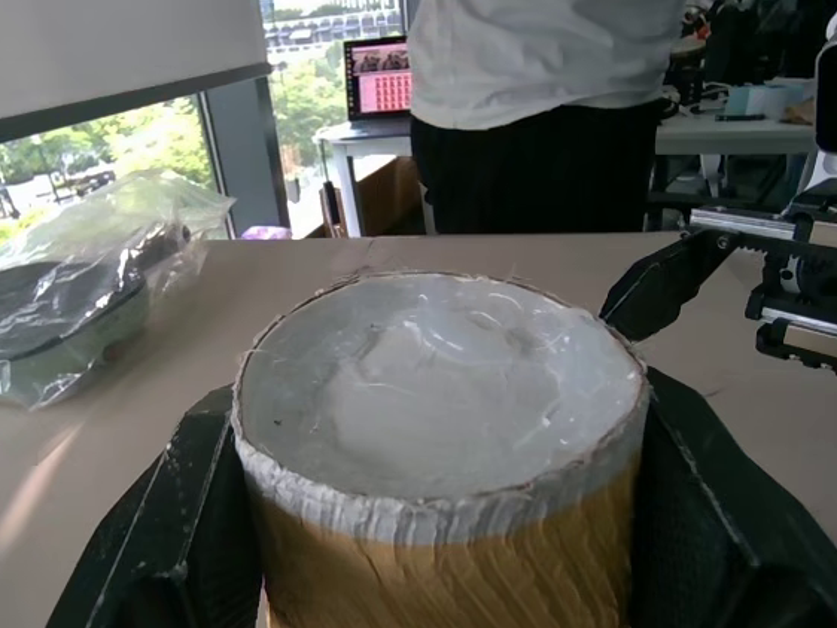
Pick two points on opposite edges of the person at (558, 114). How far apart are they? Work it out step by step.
Physical size ≈ 33.5 cm
Edges: (411, 114), (660, 114)
Apparent size = 660 - 411 = 249 px
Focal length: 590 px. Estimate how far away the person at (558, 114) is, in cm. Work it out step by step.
Depth = focal length × physical size / apparent size = 590 × 33.5 / 249 = 79.4 cm
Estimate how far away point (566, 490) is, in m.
0.06
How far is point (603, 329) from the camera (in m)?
0.08
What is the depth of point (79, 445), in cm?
38.4
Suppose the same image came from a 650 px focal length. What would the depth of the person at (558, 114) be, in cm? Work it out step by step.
Depth = focal length × physical size / apparent size = 650 × 33.5 / 249 = 87.4 cm
